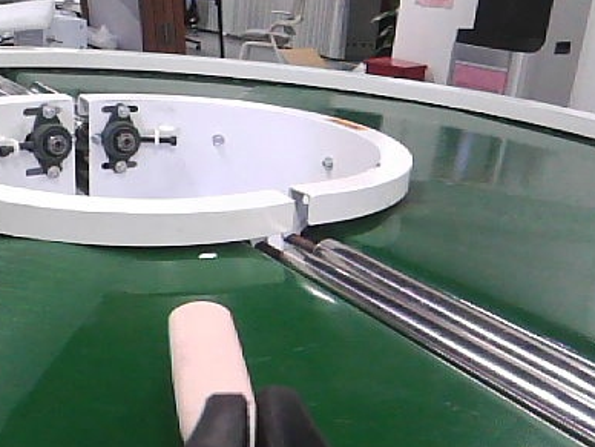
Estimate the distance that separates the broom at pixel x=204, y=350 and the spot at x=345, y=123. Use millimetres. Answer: 774
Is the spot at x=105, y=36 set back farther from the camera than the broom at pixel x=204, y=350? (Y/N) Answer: Y
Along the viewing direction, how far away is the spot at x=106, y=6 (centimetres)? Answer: 231.3
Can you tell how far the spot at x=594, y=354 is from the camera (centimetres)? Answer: 58.2
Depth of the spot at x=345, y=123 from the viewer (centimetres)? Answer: 113.0
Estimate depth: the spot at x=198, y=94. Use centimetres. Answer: 152.9
